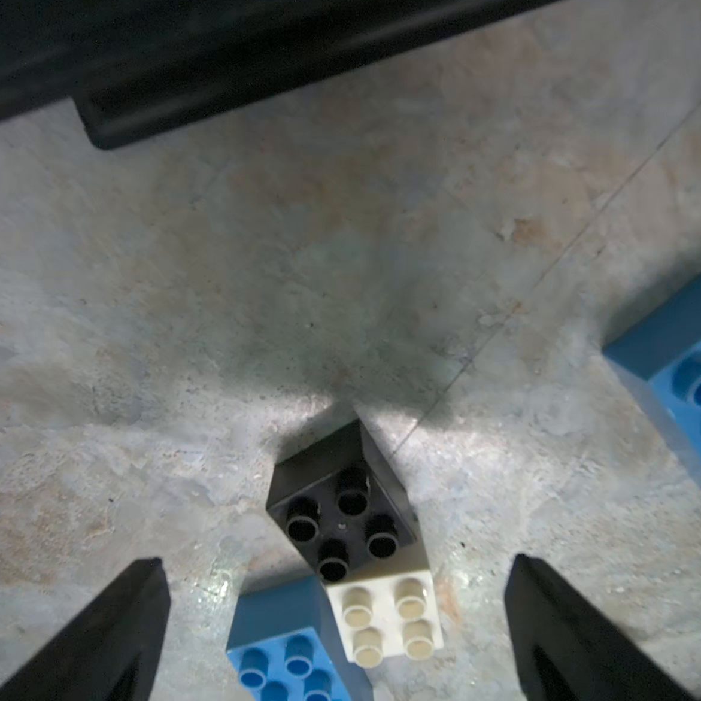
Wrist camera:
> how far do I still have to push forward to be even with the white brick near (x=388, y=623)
0.013 metres along the approach axis.
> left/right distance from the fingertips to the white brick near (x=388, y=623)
0.017 metres right, approximately.
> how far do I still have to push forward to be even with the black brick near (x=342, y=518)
0.017 metres ahead.
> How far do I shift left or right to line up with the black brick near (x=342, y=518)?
0.002 metres right, roughly.
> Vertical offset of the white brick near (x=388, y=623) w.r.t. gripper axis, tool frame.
Go 0.039 metres down.
